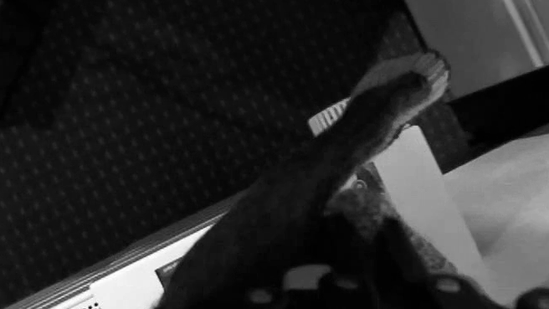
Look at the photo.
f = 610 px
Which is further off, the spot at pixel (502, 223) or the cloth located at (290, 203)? The spot at pixel (502, 223).
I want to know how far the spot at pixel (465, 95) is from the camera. 112.7 centimetres.
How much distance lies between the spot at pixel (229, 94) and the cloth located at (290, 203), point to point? 97.1 centimetres.
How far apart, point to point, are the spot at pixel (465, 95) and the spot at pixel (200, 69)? 48.1 centimetres.
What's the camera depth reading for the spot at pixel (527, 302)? 12.4 centimetres.
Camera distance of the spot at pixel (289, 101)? 113.4 centimetres.
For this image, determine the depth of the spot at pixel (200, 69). 111.8 centimetres.
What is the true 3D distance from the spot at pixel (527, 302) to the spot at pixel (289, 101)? 101.9 centimetres.
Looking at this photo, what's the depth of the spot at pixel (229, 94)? 112.2 centimetres.
